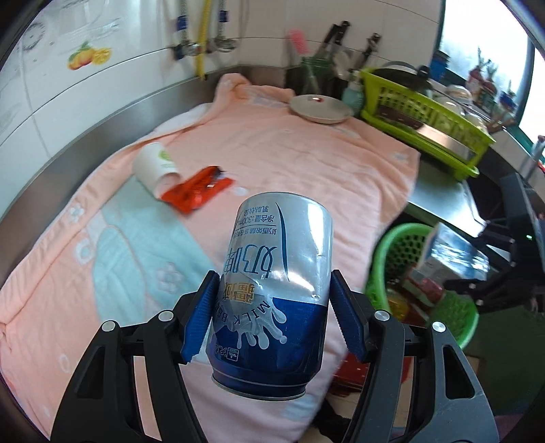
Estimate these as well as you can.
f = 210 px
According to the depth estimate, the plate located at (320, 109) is 550 mm from the camera.
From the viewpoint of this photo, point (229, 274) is 98 mm away.
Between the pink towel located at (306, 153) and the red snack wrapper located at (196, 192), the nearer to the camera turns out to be the red snack wrapper.
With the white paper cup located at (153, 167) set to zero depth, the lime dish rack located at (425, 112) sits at 100 mm.
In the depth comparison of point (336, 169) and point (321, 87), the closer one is point (336, 169).
